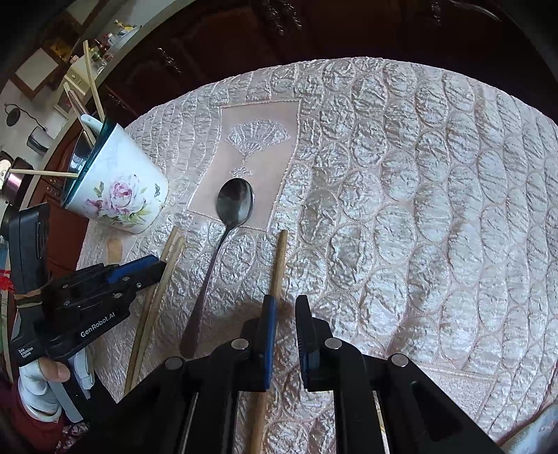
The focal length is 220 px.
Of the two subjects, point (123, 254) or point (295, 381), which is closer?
point (295, 381)

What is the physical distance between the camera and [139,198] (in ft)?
0.650

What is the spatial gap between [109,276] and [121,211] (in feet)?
0.249

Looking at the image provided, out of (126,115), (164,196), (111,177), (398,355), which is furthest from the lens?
(126,115)

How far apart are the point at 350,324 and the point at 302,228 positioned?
74mm

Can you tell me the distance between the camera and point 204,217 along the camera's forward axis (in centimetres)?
19.2

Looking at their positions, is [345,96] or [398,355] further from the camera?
[345,96]

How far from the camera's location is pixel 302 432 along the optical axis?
0.336 feet

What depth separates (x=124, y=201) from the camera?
7.19 inches

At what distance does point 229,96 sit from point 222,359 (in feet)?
0.817

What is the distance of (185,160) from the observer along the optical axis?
9.31 inches

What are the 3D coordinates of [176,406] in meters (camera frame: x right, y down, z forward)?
(-0.032, 0.049, 0.047)

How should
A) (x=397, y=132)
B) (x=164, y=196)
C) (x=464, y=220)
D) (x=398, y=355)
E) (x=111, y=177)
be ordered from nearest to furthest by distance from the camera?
(x=398, y=355) → (x=464, y=220) → (x=397, y=132) → (x=111, y=177) → (x=164, y=196)

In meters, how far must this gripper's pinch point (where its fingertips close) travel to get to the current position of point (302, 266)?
0.032

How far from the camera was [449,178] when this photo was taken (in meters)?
0.118

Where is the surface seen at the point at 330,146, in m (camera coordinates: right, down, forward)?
(0.041, -0.085, 0.162)

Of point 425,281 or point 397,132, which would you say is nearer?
point 425,281

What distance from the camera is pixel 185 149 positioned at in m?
0.238

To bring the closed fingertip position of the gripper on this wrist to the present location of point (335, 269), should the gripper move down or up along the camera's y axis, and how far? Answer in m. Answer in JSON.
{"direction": "up", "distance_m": 0.023}

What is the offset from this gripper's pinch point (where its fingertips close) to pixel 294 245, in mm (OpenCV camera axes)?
(8, -39, 23)

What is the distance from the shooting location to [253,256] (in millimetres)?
160

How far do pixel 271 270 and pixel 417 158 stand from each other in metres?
0.142

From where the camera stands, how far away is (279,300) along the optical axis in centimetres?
14.1

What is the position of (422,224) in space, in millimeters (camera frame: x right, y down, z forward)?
(96, -16, 123)

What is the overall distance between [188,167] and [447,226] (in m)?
0.268

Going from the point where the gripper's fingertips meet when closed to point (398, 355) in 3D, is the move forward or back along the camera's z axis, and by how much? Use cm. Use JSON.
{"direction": "back", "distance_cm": 6.5}

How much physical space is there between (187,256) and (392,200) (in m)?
0.177
